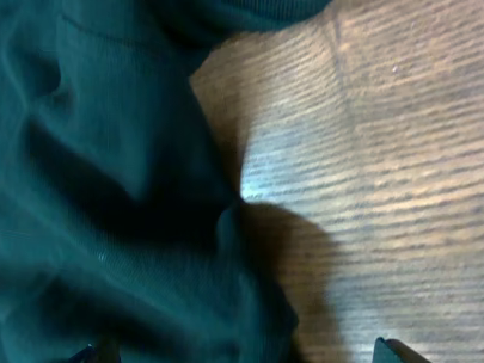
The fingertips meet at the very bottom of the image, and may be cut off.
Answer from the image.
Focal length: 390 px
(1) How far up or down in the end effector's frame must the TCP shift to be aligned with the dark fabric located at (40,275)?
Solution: down 3.8 cm
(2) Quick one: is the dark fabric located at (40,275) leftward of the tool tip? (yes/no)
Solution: yes
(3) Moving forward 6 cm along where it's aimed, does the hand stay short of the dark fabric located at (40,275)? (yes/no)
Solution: yes
